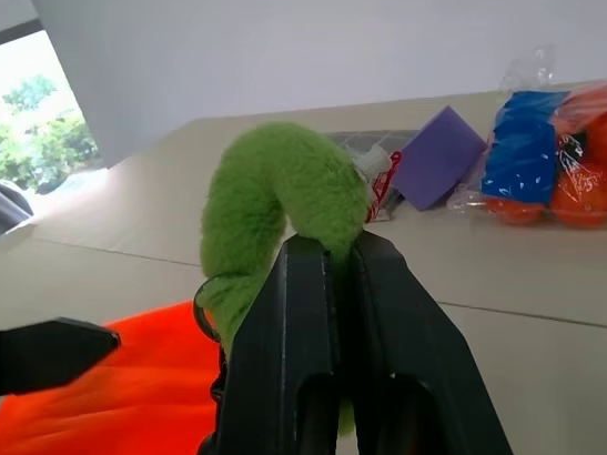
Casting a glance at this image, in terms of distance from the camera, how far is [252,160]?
99 mm

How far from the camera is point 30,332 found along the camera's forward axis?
0.607 feet

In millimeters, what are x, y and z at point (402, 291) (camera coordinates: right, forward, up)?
(16, 70, -10)

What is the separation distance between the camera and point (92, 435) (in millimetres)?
229

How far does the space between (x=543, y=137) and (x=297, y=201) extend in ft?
0.863

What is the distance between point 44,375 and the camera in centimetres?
18.3

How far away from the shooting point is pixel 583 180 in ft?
0.892

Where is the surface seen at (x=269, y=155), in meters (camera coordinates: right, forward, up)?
(-0.007, 0.095, 0.016)

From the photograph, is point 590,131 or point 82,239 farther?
point 82,239

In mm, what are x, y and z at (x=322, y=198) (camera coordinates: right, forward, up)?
(4, 87, 6)

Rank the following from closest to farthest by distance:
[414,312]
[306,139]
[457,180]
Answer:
[414,312] < [306,139] < [457,180]

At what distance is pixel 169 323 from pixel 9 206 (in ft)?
3.541

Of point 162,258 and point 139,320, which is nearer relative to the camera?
point 139,320

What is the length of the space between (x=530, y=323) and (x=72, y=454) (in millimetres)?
246

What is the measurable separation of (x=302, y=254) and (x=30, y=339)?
16.3cm

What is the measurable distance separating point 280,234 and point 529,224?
239 mm

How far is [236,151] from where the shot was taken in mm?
104

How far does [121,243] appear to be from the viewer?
0.478m

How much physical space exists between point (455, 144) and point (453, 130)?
0.015m

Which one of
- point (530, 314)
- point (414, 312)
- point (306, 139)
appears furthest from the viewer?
point (530, 314)

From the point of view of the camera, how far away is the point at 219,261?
109 mm

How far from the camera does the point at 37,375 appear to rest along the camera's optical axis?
0.600 ft

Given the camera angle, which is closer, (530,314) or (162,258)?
(530,314)
